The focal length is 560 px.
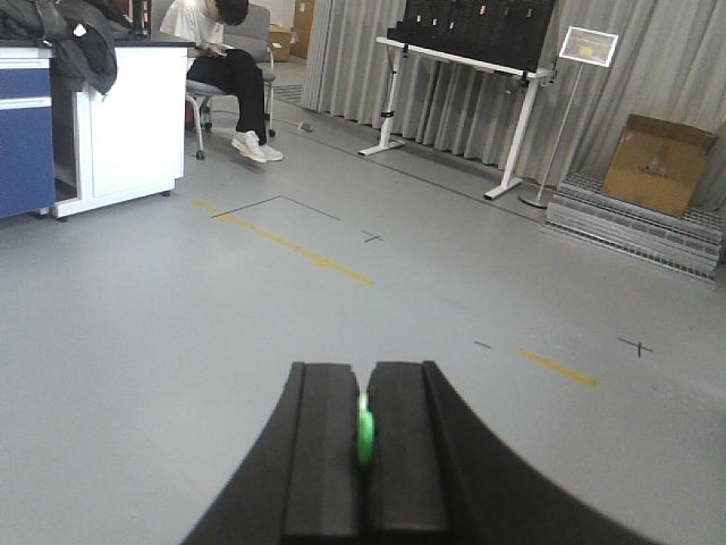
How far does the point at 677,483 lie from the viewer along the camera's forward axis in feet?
5.392

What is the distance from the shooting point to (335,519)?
8.0cm

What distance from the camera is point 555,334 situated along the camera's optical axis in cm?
229.8

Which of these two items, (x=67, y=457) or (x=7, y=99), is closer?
(x=67, y=457)

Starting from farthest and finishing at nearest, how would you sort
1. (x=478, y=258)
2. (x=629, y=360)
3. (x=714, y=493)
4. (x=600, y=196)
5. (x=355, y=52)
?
(x=355, y=52) → (x=600, y=196) → (x=478, y=258) → (x=629, y=360) → (x=714, y=493)

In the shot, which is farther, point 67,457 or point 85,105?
point 85,105

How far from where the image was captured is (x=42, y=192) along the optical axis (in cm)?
230.3

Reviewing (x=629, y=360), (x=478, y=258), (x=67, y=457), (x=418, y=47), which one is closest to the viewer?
(x=67, y=457)

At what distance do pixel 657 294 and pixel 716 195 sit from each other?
1341 mm

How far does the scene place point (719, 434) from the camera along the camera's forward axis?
1893 millimetres

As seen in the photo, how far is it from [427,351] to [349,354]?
0.295 meters

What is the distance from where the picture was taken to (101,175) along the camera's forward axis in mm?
2495

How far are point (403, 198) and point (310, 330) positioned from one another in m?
1.682

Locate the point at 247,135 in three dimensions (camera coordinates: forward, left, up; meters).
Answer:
(3.444, 0.704, 0.723)

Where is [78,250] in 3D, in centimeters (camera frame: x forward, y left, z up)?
(224.4, 112.9, 1.1)

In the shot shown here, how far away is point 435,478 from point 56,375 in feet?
5.803

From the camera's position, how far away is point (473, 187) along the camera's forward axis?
393.9cm

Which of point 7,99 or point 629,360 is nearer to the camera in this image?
point 7,99

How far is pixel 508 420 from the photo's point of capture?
175.9 centimetres

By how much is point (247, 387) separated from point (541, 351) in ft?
3.740

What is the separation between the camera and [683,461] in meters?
1.736

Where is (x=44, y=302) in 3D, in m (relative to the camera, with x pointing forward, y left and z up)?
(1.891, 1.064, -0.166)

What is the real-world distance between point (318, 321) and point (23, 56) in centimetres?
142.5
